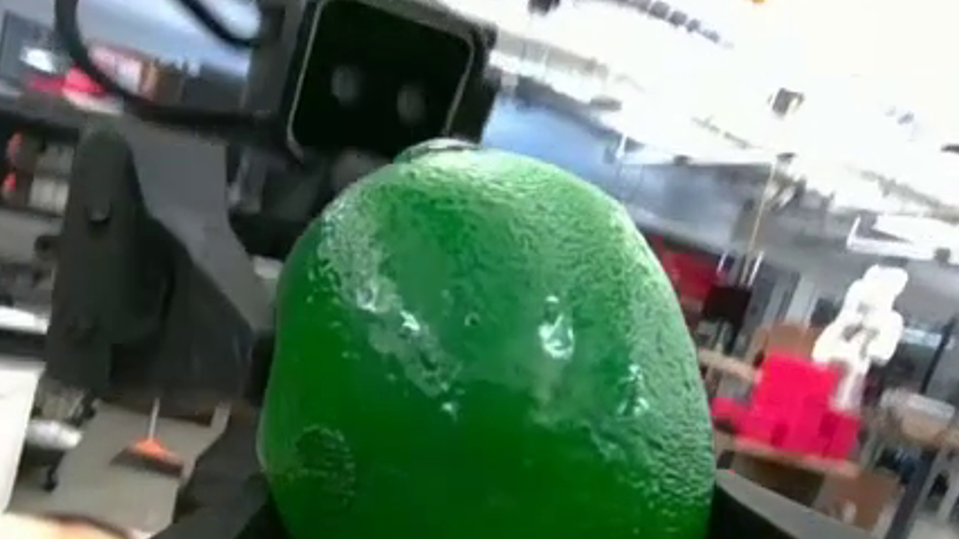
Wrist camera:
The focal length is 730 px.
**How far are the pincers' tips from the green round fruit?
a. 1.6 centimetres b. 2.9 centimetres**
b. 2.9 centimetres

